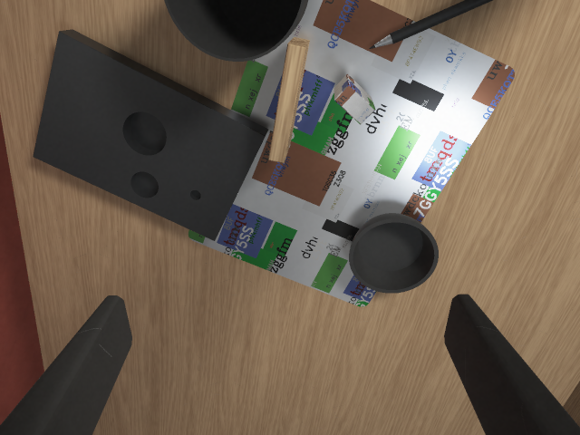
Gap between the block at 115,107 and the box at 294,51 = 1cm
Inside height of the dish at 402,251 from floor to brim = 3cm
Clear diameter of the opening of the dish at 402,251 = 9cm
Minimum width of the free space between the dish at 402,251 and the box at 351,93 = 11cm
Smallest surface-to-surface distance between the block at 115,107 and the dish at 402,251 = 13cm
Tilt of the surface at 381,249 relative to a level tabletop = 0°
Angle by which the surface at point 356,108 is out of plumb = 90°
